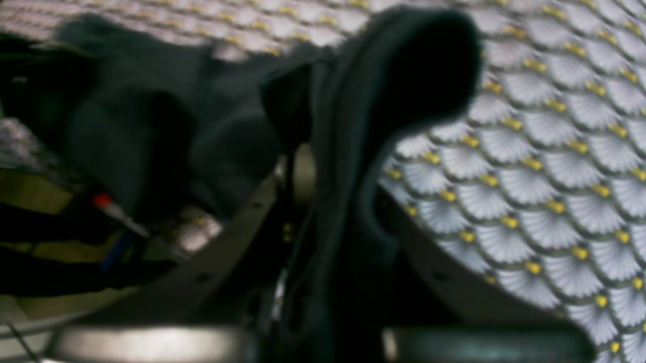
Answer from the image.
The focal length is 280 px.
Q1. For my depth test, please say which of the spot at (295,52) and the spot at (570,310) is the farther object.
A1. That's the spot at (295,52).

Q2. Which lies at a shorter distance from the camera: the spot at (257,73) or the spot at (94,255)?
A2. Going with the spot at (257,73).

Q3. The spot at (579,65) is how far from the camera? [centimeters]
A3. Looks like 17.9 centimeters.

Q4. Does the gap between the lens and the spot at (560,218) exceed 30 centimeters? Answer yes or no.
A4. No.

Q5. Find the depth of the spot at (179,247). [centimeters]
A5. Looks like 23.3 centimeters.

